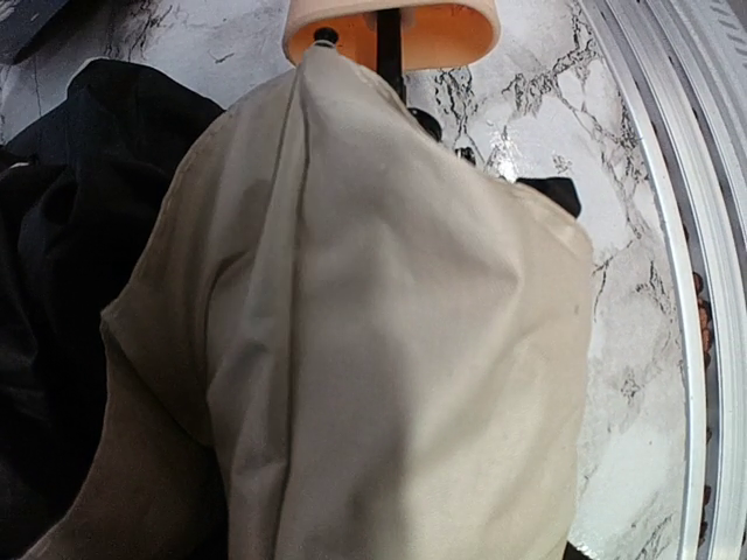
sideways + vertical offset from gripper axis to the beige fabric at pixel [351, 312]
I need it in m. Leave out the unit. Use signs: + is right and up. [-0.004, 0.068]
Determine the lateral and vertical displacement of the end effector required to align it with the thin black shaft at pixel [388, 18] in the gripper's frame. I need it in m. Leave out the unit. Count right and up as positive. [0.000, 0.112]
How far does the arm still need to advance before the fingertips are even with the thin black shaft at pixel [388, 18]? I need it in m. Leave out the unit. 0.032
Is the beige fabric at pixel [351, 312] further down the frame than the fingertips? no
